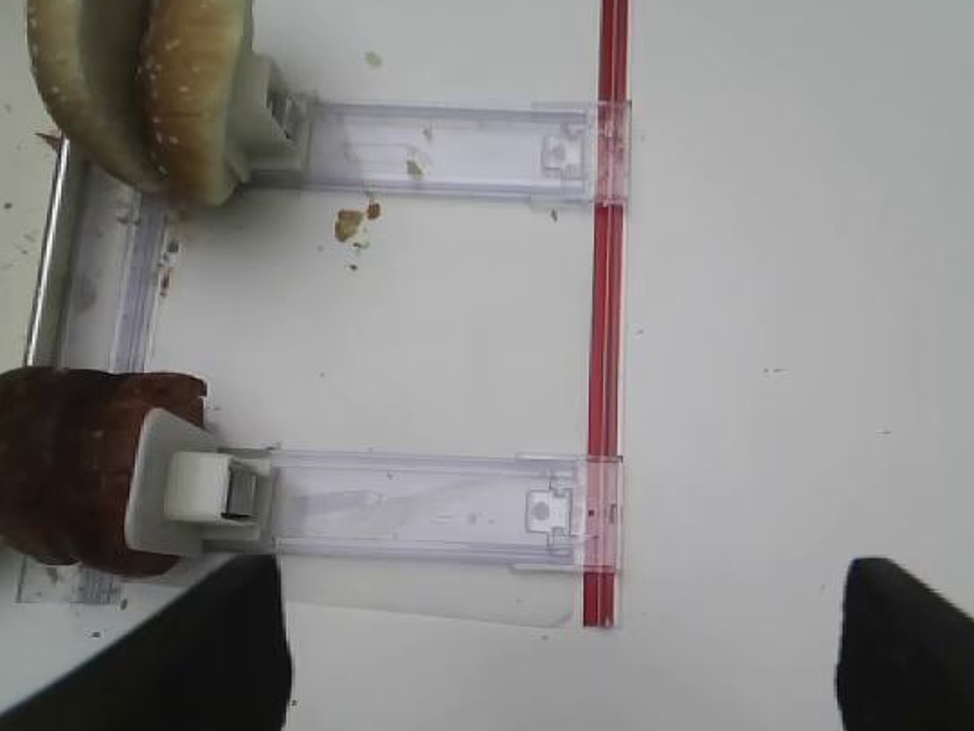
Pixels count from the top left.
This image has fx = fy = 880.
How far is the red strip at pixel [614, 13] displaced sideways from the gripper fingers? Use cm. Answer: right: 2.1 cm
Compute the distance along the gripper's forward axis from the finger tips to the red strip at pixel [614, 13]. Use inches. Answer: 10.6 in
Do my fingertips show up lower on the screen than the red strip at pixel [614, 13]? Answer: yes
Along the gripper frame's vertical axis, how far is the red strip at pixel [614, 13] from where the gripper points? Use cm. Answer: up: 8.1 cm
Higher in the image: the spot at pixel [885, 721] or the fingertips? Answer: the fingertips
